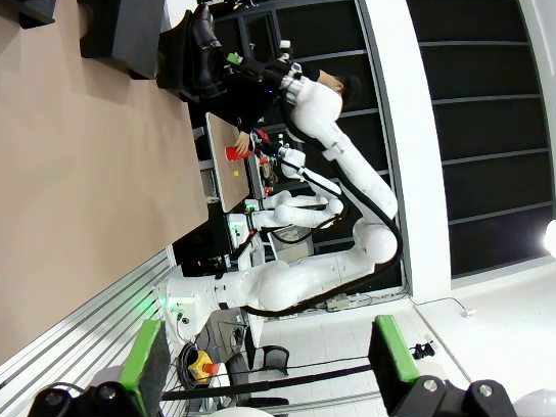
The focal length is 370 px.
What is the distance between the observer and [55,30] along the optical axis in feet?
1.528

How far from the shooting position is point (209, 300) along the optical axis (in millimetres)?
1068

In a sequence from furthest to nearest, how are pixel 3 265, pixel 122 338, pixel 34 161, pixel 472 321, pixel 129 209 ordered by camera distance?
pixel 472 321, pixel 122 338, pixel 129 209, pixel 34 161, pixel 3 265

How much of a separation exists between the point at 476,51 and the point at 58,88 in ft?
15.965

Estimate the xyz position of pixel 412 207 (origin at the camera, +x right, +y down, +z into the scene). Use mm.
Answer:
(1617, -14, 4268)

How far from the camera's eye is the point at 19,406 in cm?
40.1

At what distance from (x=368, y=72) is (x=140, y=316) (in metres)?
4.292

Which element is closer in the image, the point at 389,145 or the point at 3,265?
the point at 3,265

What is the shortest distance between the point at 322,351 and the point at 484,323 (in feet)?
5.676

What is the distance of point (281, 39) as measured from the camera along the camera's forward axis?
14.603ft

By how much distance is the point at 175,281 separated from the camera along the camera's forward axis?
109.0cm

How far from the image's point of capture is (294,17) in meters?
4.392

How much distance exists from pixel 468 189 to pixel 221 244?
3.495 metres

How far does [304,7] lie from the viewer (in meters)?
4.355

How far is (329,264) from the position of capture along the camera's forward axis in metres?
1.039

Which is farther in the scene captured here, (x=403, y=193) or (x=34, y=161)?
(x=403, y=193)

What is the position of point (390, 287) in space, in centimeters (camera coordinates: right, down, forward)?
(148.2, 102.8, 462.8)

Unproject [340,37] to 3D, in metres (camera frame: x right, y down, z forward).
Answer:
(0.804, -2.189, 4.354)

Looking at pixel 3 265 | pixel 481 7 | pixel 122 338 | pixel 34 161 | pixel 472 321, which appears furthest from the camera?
pixel 481 7

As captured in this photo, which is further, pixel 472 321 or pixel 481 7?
pixel 481 7

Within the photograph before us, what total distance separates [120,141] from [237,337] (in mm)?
2731

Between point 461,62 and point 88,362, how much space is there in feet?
15.798

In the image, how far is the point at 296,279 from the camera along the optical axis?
1.013 meters
